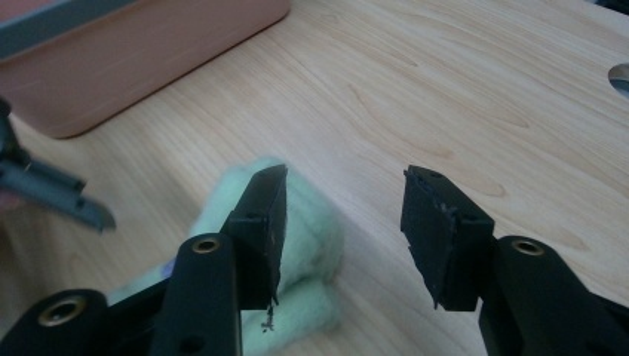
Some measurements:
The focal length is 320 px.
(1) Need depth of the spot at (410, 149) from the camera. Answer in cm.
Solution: 22.8 centimetres
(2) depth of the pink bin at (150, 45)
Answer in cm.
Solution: 23.6 centimetres
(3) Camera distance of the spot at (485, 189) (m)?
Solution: 0.209 metres
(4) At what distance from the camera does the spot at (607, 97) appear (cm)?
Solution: 24.7 centimetres
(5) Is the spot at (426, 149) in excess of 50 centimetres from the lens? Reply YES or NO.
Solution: NO
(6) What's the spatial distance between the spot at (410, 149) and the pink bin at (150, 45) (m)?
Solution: 0.204 metres
